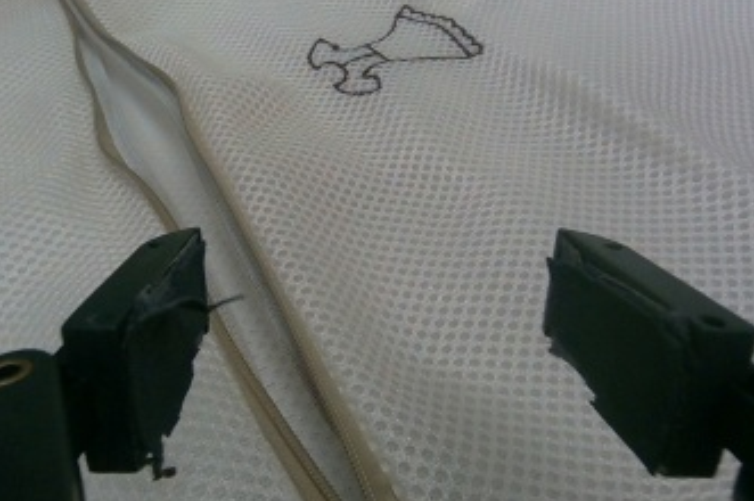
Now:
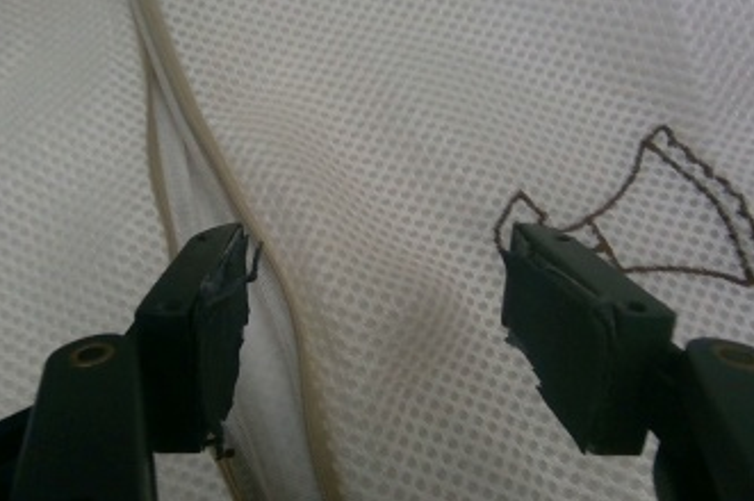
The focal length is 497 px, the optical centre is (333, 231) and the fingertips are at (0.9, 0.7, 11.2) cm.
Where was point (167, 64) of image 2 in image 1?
[87, 16]
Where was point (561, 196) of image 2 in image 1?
[347, 39]
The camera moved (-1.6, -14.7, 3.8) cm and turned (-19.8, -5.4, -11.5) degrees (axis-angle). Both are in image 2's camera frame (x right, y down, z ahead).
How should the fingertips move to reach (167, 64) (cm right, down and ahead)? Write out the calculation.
Match in image 1: (87, 16)
Lens distortion: small
With the camera's turn undone = (87, 16) rotated by (19.8, 5.4, 11.5) degrees = (163, -274)
Parallax in y = -274 - 64 = -338 px
Pixels from centre = -274 - 231 = -505 px
Depth = (focal length · move down - pixels from centre · move ahead) / parallax = (497 · (-14.7) - (-505) · 3.8) / (-338) = (-7305.9 - (-1919)) / (-338) = -5386.9 / (-338) = 15.9 cm
Right of the camera = (x - centre x) · depth / focal length = (167 - 333) · 15.9 / 497 = -5.3 cm
Down from the camera = (y - centre y) · depth / focal length = (64 - 231) · 15.9 / 497 = -5.3 cm
From the fingertips = (right, down, depth) - fingertips = (-5.3, -5.3, 15.9) - (0.9, 0.7, 11.2) = (-6.2, -6.0, 4.7) cm
Between the fingers? no
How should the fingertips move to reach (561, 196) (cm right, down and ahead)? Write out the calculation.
Match in image 1: (347, 39)
Lens distortion: small
With the camera's turn undone = (347, 39) rotated by (19.8, 5.4, 11.5) degrees = (471, -188)
Parallax in y = -188 - 196 = -384 px
Pixels from centre = -188 - 231 = -419 px
Depth = (focal length · move down - pixels from centre · move ahead) / parallax = (497 · (-14.7) - (-419) · 3.8) / (-384) = (-7305.9 - (-1592.2)) / (-384) = -5713.7 / (-384) = 14.9 cm
Right of the camera = (x - centre x) · depth / focal length = (561 - 333) · 14.9 / 497 = 6.8 cm
Down from the camera = (y - centre y) · depth / focal length = (196 - 231) · 14.9 / 497 = -1.0 cm
From the fingertips = (right, down, depth) - fingertips = (6.8, -1.0, 14.9) - (0.9, 0.7, 11.2) = (5.9, -1.7, 3.7) cm
Between the fingers? no
